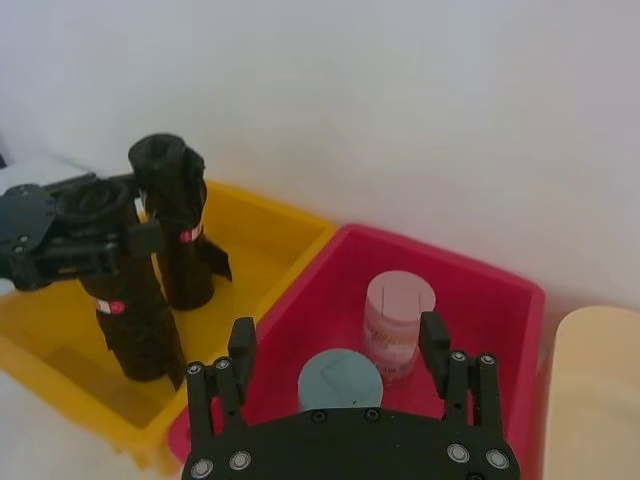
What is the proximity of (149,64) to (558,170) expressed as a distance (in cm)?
39.7

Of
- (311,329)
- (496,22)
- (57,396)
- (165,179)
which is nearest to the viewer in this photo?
(57,396)

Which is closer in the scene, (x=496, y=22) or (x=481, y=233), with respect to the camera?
(x=496, y=22)

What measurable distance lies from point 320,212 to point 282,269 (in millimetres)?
71

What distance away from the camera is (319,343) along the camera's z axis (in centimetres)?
34.4

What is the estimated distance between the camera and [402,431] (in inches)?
4.13

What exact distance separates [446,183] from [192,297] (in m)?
0.245

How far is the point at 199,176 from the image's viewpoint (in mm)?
299

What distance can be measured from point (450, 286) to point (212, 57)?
0.304 metres

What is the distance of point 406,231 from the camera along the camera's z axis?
365mm

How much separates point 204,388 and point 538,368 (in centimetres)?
24.7

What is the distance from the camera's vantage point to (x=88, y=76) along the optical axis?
0.463 m

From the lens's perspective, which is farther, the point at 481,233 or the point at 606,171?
the point at 481,233

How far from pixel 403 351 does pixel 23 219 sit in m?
0.250

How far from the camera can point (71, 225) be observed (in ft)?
0.677

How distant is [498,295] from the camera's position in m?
0.326

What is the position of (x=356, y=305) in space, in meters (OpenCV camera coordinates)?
(0.033, 0.063, 0.379)

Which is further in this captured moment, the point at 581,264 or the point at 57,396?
the point at 581,264

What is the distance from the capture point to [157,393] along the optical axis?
0.302 metres

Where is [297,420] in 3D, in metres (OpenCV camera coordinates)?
(-0.007, 0.051, 0.111)

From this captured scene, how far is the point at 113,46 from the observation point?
418 mm

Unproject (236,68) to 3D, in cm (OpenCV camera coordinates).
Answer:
(-7.9, -15.9, 36.2)

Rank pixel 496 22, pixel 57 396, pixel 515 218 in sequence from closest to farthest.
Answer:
1. pixel 57 396
2. pixel 496 22
3. pixel 515 218
